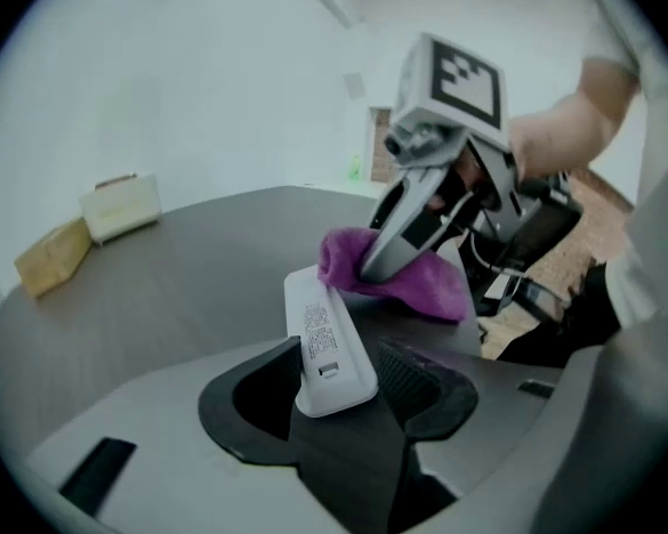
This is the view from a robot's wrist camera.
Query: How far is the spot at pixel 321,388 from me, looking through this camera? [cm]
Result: 8.4 cm
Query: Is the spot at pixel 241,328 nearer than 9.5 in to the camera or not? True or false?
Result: true
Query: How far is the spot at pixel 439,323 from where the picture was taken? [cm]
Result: 15.6 cm
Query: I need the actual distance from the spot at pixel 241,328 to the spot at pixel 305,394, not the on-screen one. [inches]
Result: 3.3 in
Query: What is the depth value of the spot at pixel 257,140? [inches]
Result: 25.1 in
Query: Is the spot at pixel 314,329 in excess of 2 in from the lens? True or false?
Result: true
